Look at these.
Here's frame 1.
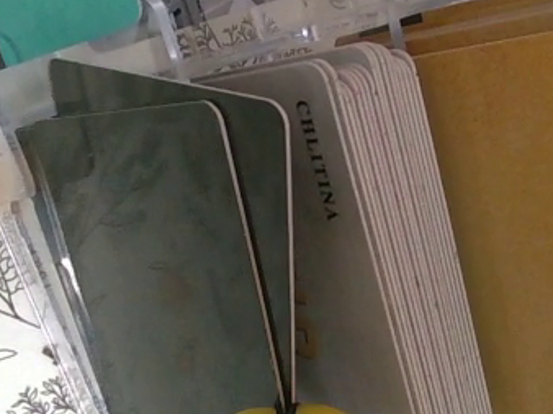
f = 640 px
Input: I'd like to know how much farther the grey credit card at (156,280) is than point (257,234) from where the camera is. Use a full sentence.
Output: The grey credit card at (156,280) is farther from the camera than point (257,234) by 2.3 centimeters.
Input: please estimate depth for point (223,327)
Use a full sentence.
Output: Point (223,327) is at a depth of 9.7 centimeters.
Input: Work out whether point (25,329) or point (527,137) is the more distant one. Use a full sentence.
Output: For point (25,329) versus point (527,137), the deeper object is point (25,329).
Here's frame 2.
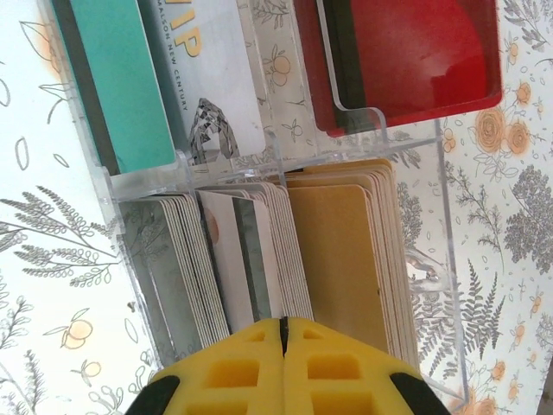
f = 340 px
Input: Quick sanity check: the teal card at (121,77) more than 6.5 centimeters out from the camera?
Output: yes
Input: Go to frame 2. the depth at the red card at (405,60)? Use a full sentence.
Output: Relative to the camera, the red card at (405,60) sits at a depth of 9.8 centimeters.
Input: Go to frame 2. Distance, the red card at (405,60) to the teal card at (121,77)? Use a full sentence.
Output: The actual distance between the red card at (405,60) and the teal card at (121,77) is close to 9.6 centimeters.
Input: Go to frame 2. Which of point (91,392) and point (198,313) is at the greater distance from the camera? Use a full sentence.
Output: As for point (91,392) and point (198,313), the farther away is point (91,392).
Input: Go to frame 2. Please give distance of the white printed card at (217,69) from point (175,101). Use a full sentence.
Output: The white printed card at (217,69) and point (175,101) sit about 2.1 centimeters from each other.
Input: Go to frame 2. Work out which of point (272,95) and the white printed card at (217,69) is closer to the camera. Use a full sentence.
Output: From the camera's viewpoint, the closer of point (272,95) and the white printed card at (217,69) is the white printed card at (217,69).
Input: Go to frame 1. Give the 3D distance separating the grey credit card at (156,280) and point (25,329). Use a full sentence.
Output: The grey credit card at (156,280) and point (25,329) sit about 5.2 centimeters from each other.
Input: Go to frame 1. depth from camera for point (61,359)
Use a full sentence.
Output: Point (61,359) appears at a camera distance of 14.7 centimeters.
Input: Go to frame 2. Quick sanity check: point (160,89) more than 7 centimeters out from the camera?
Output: yes
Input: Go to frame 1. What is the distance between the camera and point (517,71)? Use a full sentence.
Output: The depth at point (517,71) is 8.4 centimeters.
